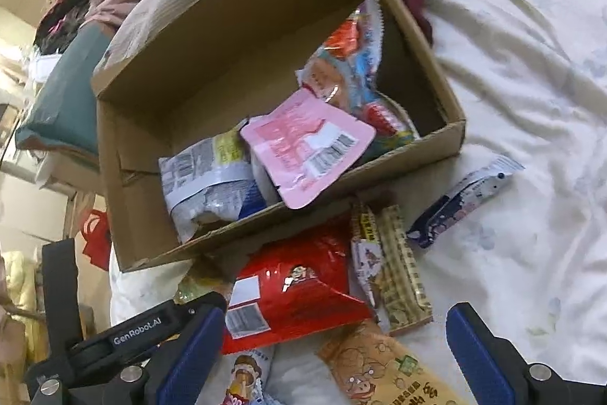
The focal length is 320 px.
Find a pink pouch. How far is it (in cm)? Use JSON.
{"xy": [307, 144], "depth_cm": 18.7}
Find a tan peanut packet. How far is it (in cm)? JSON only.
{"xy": [401, 397], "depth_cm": 17.7}
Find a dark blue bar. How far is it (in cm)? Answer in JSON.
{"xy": [463, 197], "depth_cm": 19.4}
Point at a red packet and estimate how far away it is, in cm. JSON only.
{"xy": [295, 287], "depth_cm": 18.2}
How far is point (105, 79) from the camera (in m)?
0.258
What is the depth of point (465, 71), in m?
0.227
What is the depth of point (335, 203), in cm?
25.3
